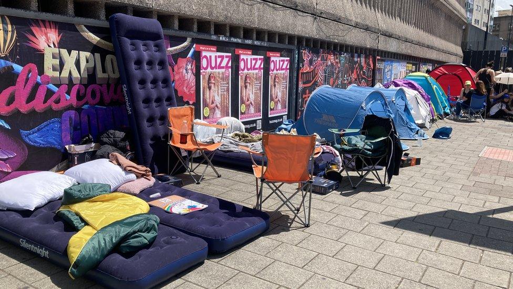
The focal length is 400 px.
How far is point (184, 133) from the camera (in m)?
6.602
